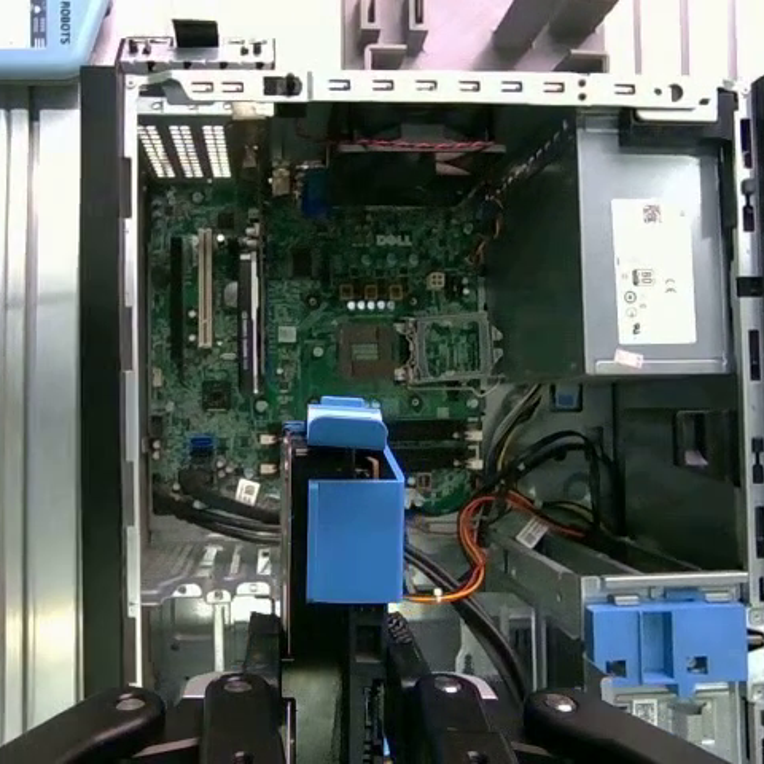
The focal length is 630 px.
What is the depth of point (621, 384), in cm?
47.1
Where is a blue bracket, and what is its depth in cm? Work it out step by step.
Location: (355, 516)
Edges: (310, 500), (404, 500)
Size in pixels = 404 - 310 = 94 px
Physical size ≈ 1.8 cm
Distance from the camera = focal length · physical size / size in pixels = 630 · 1.8 / 94 = 12.1 cm
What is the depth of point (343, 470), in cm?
13.0
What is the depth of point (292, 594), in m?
0.131
